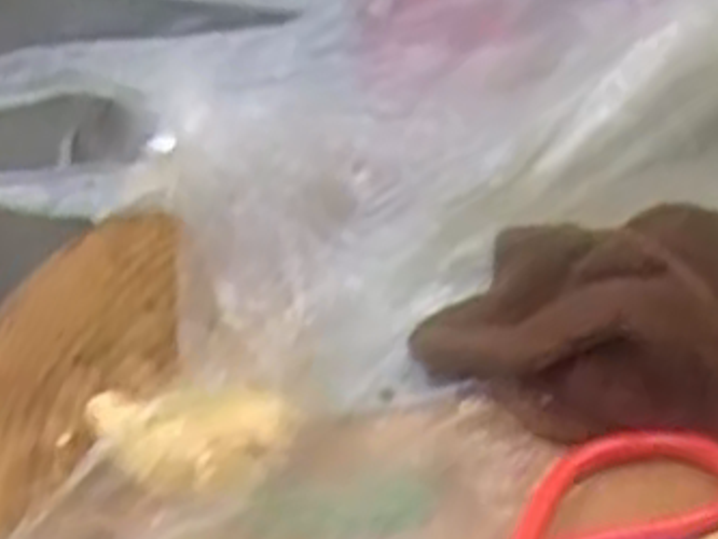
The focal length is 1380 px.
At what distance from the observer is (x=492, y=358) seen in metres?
0.555

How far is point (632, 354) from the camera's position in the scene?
52.9 centimetres

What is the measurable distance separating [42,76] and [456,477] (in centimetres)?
28.2

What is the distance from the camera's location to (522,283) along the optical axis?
1.881 ft

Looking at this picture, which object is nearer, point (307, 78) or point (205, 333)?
point (205, 333)

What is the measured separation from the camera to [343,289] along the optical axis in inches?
23.83

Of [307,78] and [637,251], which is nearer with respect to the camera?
[637,251]

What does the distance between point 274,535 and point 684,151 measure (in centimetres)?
24.2

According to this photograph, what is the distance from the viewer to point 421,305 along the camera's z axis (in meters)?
0.609

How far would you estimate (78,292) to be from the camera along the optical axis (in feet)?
2.174

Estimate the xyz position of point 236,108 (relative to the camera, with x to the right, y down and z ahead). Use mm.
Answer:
(-57, -74, 648)

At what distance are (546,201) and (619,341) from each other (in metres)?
0.122

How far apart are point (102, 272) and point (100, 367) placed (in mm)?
62

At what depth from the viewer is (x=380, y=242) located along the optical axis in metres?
0.616

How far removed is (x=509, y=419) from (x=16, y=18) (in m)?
0.507

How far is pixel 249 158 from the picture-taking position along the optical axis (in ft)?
2.023

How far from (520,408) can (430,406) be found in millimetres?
39

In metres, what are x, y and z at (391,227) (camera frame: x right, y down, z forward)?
(0.015, -0.019, 0.618)

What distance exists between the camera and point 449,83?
648 millimetres

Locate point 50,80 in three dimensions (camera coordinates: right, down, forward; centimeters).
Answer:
(-14.5, -8.9, 66.6)

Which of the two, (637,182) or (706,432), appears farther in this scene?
(637,182)
